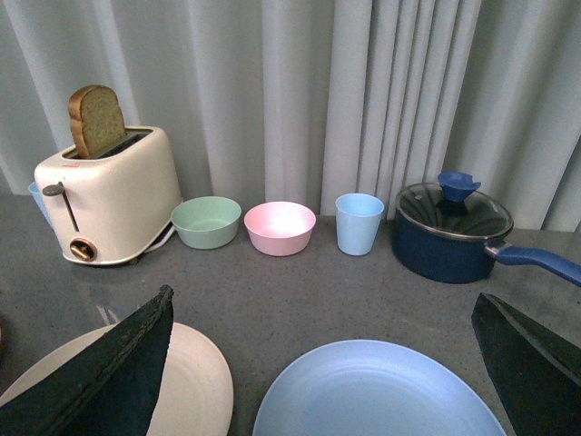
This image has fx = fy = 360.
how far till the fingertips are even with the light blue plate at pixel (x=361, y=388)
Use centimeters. 16.1
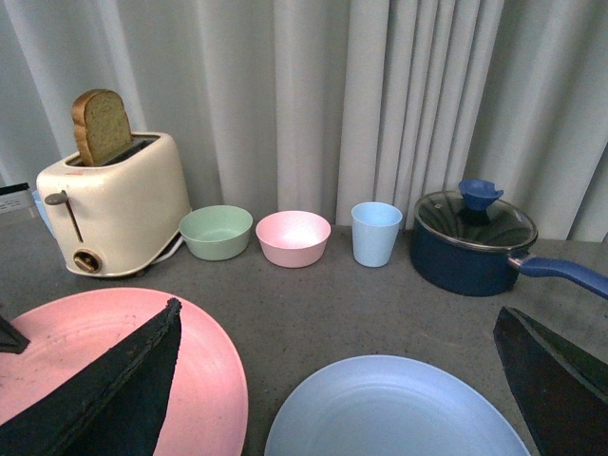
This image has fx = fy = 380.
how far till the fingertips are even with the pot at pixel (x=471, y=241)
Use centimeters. 33.7
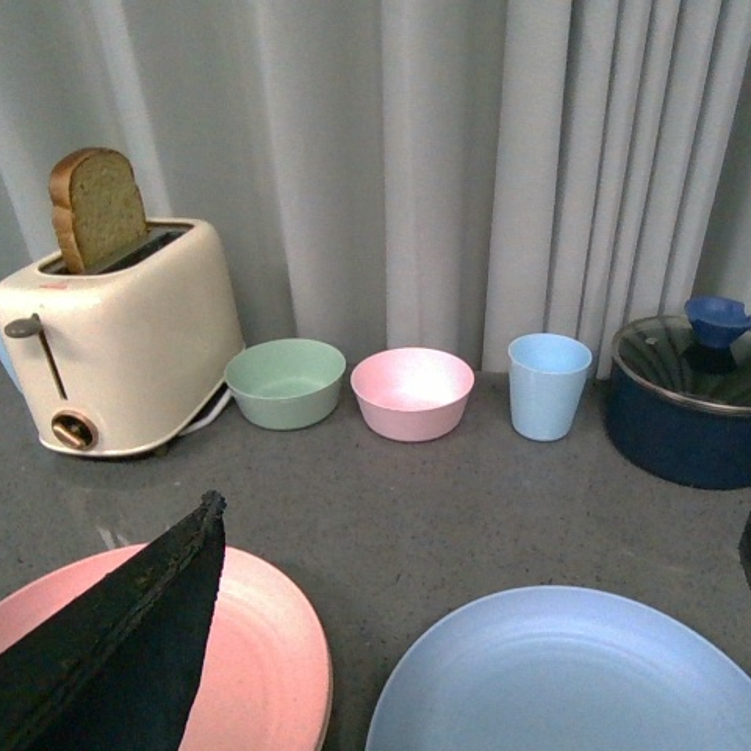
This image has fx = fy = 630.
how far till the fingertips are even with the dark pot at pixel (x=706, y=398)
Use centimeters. 34.0
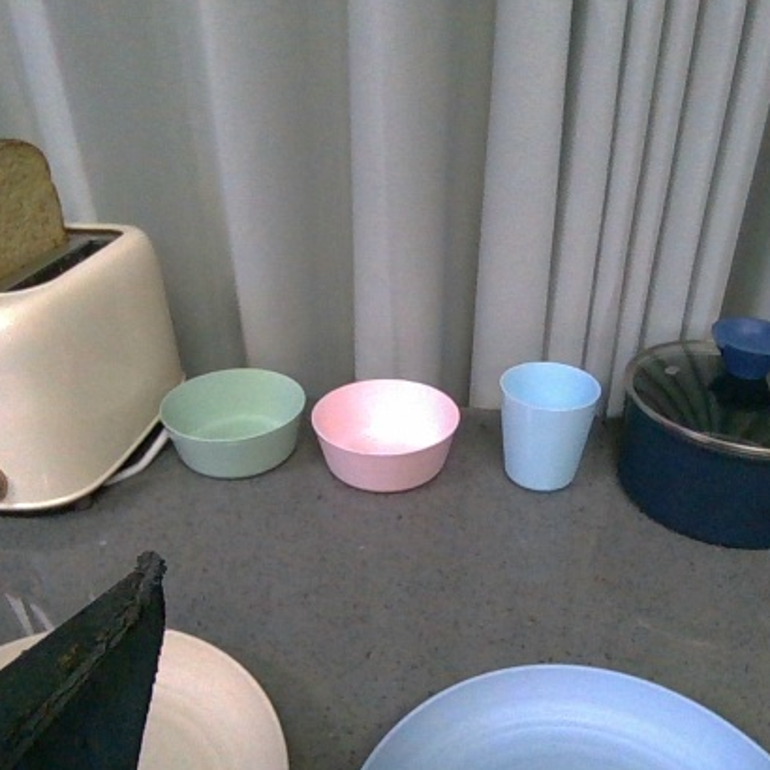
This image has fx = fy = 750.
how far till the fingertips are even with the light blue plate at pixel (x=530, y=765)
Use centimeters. 16.1
